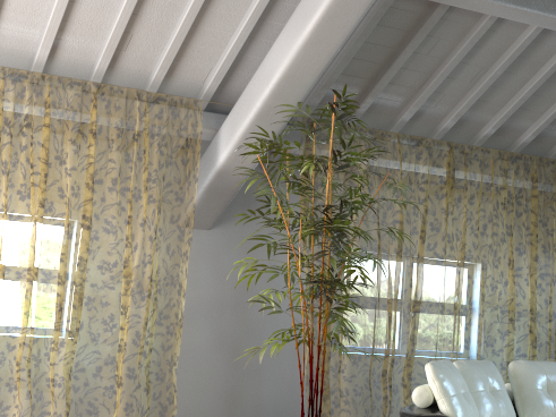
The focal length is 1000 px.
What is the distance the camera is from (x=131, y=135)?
45.0ft

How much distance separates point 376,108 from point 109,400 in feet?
21.1

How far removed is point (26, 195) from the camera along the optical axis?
13765mm

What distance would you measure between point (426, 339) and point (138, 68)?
6779 millimetres

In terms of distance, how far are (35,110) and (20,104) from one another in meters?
0.23

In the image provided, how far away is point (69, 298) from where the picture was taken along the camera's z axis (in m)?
13.2

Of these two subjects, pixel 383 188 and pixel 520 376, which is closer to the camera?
pixel 520 376

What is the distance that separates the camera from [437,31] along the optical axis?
7.52 m

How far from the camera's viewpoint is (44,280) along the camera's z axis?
530 inches

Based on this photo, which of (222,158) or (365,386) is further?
(365,386)

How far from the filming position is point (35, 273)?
63.2 feet

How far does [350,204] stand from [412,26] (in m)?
1.63

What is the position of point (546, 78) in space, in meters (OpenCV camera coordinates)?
(2.20, -1.06, 8.08)

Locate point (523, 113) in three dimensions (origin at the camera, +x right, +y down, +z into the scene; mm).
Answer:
(2144, -825, 8621)

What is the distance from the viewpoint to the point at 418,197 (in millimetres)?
12594

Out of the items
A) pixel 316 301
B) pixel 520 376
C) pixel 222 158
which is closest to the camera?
pixel 520 376

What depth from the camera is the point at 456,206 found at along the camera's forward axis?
13625mm

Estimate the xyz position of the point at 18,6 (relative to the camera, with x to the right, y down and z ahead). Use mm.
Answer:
(-1738, -1362, 6852)

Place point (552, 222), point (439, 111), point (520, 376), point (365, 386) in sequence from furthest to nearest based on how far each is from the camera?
1. point (552, 222)
2. point (365, 386)
3. point (439, 111)
4. point (520, 376)

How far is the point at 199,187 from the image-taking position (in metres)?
8.09

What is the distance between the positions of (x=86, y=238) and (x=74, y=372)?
7304 millimetres

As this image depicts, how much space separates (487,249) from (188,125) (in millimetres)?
4314

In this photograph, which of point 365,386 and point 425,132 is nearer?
point 425,132
